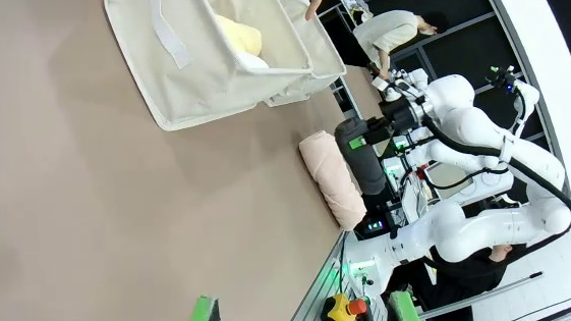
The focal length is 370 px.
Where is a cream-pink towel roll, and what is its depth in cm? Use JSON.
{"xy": [319, 149], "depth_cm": 74.4}
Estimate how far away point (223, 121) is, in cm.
55.4
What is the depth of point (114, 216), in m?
0.33
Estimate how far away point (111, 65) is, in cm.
37.8
